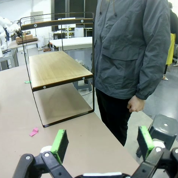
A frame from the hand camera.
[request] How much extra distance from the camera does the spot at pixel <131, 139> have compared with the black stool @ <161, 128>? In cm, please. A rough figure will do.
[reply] About 36 centimeters.
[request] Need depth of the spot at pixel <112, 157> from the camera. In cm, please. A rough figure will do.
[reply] About 35 centimeters.
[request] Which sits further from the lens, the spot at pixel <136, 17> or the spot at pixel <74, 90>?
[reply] The spot at pixel <74, 90>.
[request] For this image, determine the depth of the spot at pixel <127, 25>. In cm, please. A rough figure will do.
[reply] About 49 centimeters.
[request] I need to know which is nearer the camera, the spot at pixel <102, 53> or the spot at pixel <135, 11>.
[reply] The spot at pixel <135, 11>.
